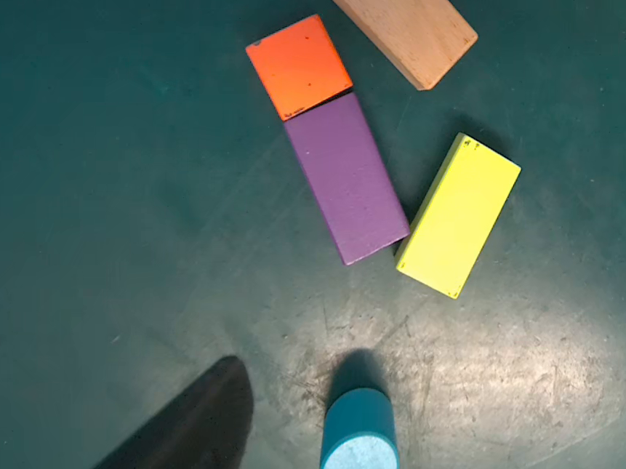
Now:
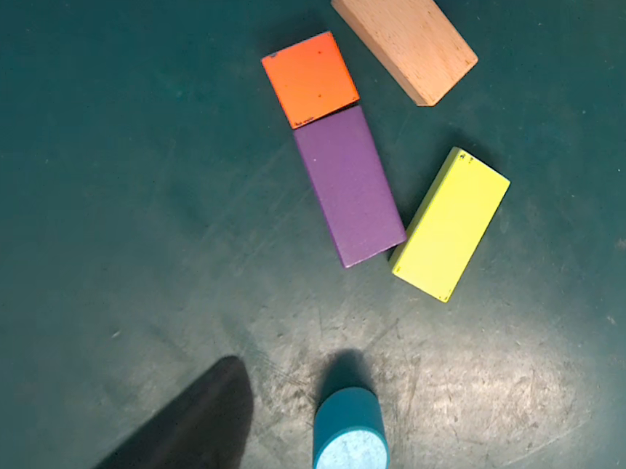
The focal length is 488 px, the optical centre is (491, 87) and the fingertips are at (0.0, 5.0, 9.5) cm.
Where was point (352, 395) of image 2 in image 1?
[362, 397]
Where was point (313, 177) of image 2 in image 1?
[306, 171]
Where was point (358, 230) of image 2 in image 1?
[358, 225]
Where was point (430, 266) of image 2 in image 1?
[437, 261]
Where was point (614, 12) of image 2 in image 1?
out of view
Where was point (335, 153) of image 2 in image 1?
[329, 145]
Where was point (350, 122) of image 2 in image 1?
[343, 111]
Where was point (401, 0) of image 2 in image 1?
out of view
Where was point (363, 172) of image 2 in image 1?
[361, 164]
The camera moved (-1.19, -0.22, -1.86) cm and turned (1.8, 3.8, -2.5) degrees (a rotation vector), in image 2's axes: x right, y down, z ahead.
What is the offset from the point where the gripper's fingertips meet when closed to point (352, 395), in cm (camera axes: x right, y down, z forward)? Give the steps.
In image 1: (362, 397)
Lens distortion: small
Corrected for the turn = (362, 397) rotated by (-1.8, -3.8, 2.5) degrees = (309, 419)
Parallax in x = 309 - 352 = -43 px
Pixels from centre = 309 - 491 = -182 px
Depth = (focal length · move right - pixels from centre · move ahead) / parallax = (488 · (-1.19) - (-182) · (-1.86)) / (-43) = (-580.72 - 338.52) / (-43) = -919.24 / (-43) = 21.4 cm
Right of the camera ≈ -6.1 cm
Down from the camera ≈ 12.6 cm
From the fingertips = (right, down, depth) - fingertips = (-6.1, 12.6, 21.4) - (0.0, 5.0, 9.5) = (-6.1, 7.6, 11.9) cm
Between the fingers? no
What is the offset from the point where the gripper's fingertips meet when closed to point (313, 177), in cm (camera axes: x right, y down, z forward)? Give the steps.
In image 1: (306, 171)
Lens distortion: small
Corrected for the turn = (306, 171) rotated by (-1.8, -3.8, 2.5) degrees = (263, 180)
Parallax in x = 263 - 313 = -50 px
Pixels from centre = 263 - 491 = -228 px
Depth = (focal length · move right - pixels from centre · move ahead) / parallax = (488 · (-1.19) - (-228) · (-1.86)) / (-50) = (-580.72 - 424.08) / (-50) = -1004.8 / (-50) = 20.1 cm
Right of the camera ≈ -7.3 cm
Down from the camera ≈ 3.4 cm
From the fingertips = (right, down, depth) - fingertips = (-7.3, 3.4, 20.1) - (0.0, 5.0, 9.5) = (-7.3, -1.6, 10.6) cm
Between the fingers? no
